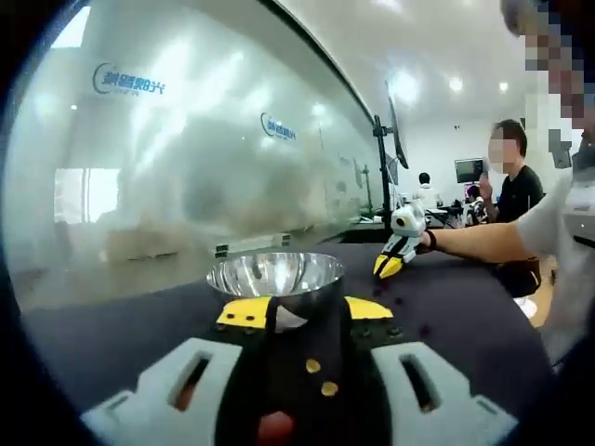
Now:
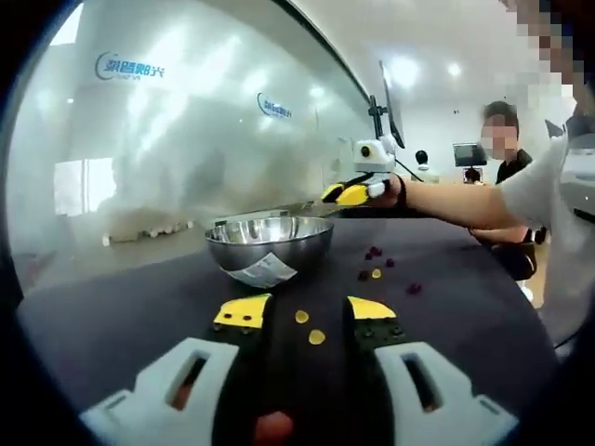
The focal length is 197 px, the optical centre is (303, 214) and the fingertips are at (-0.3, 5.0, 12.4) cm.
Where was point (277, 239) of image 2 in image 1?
[283, 280]
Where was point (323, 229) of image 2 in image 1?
[336, 275]
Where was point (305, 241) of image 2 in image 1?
[316, 292]
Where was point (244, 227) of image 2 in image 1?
[247, 264]
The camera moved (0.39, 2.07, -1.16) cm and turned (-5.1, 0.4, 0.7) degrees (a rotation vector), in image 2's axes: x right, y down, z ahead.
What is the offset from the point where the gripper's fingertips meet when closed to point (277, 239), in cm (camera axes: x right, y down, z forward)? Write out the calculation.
Match in image 1: (283, 280)
Lens distortion: too large to triangulate
Estimated depth ≈ 35.7 cm
Right of the camera = (x - centre x) * depth / focal length = (277 - 303) * 35.7 / 197 = -4.7 cm
Down from the camera = (y - centre y) * depth / focal length = (239 - 214) * 35.7 / 197 = 4.5 cm
From the fingertips = (right, down, depth) - fingertips = (-4.7, 4.5, 35.7) - (-0.3, 5.0, 12.4) = (-4.4, -0.5, 23.3) cm
Would closing now pinch that exact spot? no
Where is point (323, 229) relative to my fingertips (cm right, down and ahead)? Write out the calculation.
Match in image 1: (336, 275)
Lens distortion: too large to triangulate
Estimated depth ≈ 33.2 cm
Right of the camera = (x - centre x) * depth / focal length = (323 - 303) * 33.2 / 197 = 3.4 cm
Down from the camera = (y - centre y) * depth / focal length = (229 - 214) * 33.2 / 197 = 2.5 cm
From the fingertips = (right, down, depth) - fingertips = (3.4, 2.5, 33.2) - (-0.3, 5.0, 12.4) = (3.7, -2.5, 20.8) cm
Would closing now pinch that exact spot? no
